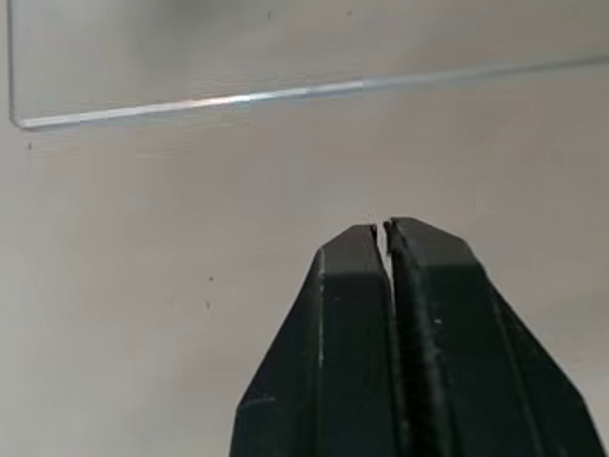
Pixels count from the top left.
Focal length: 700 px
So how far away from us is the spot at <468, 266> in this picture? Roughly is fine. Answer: I'd say 77mm.
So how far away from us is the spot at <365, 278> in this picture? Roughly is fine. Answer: I'd say 76mm.
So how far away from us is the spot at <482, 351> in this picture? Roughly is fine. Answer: I'd say 66mm.
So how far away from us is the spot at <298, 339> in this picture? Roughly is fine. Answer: I'd say 70mm.
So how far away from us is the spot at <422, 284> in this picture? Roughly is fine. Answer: I'd say 73mm.
